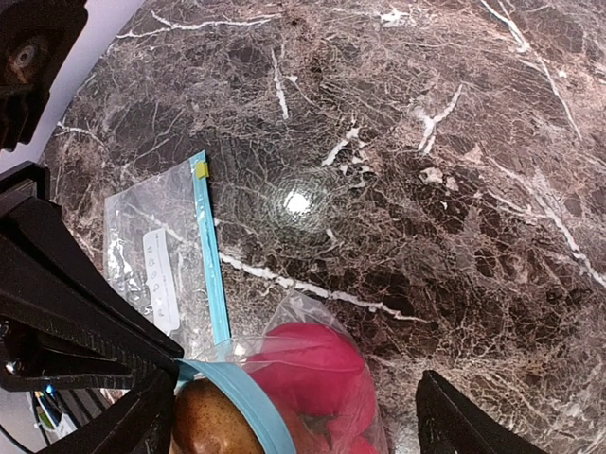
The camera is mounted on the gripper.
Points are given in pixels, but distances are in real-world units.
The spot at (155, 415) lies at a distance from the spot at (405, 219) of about 184 mm.
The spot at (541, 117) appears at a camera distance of 188 mm.
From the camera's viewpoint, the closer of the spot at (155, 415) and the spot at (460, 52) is the spot at (155, 415).
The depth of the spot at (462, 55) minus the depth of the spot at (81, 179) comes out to -114 mm.
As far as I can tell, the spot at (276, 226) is 238 mm from the camera.
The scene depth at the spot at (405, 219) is 209 mm.
